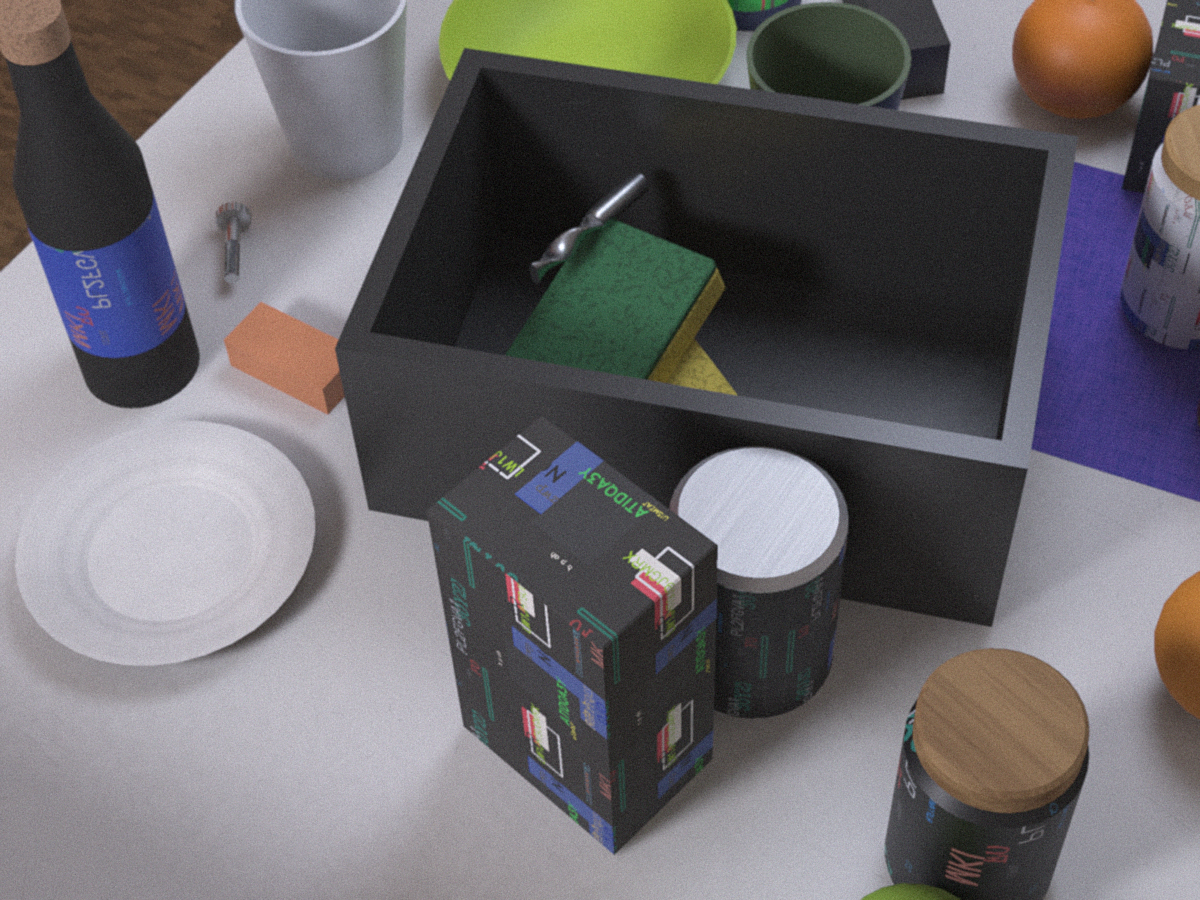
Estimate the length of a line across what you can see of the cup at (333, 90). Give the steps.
Real span ≈ 7.3 cm
Edges: (266, 90), (403, 90)
Span in pixels = 403 − 266 = 137 px
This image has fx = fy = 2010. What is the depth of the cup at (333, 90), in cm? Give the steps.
Depth = focal length × real span / span in pixels = 2010 × 7.3 / 137 = 107.1 cm
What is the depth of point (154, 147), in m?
1.129
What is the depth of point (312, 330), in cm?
101.4
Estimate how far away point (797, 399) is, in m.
0.999
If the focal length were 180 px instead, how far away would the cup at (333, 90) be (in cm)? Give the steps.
Depth = focal length × real span / span in pixels = 180 × 7.3 / 137 = 9.6 cm
